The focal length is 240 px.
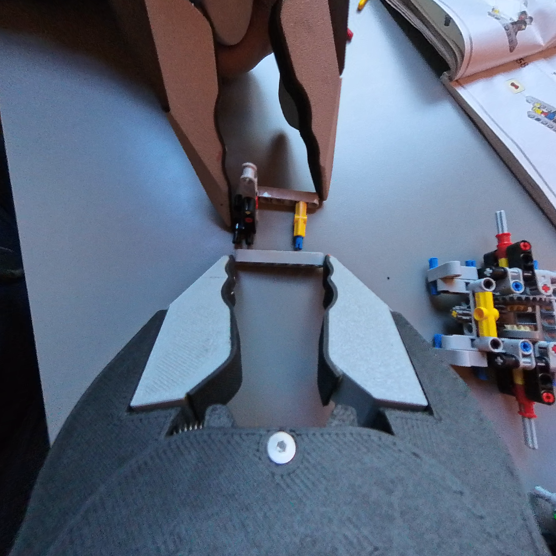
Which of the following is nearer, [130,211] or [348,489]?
[348,489]

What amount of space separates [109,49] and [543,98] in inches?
13.77

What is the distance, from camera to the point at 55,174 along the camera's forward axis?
0.16 m

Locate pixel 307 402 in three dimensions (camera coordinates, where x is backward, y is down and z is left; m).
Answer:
(-0.135, 0.070, -0.017)

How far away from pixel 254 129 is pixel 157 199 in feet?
0.29

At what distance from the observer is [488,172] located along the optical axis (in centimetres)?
18.3

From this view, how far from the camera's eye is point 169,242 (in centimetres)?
15.5

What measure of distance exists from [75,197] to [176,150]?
7.2 centimetres

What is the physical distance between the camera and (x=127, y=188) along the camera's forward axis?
0.16 meters

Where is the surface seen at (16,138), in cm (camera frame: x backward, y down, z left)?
(-16.7, -9.4, 17.6)

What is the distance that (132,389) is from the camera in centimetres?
6.4

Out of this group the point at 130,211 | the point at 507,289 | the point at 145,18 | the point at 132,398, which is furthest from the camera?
the point at 130,211

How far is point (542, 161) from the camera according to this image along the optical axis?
7.11 inches

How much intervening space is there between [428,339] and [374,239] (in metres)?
0.07

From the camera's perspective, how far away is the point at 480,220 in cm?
17.2

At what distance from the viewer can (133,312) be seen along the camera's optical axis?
142 mm

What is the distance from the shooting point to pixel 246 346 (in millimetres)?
141

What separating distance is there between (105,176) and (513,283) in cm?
25.7

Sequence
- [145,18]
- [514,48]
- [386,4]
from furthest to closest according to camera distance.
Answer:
[386,4]
[514,48]
[145,18]

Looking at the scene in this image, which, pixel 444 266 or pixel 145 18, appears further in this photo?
pixel 444 266

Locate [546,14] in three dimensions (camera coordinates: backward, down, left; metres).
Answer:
(-0.198, -0.214, -0.219)

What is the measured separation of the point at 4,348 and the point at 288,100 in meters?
0.26

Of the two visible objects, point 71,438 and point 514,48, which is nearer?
point 71,438
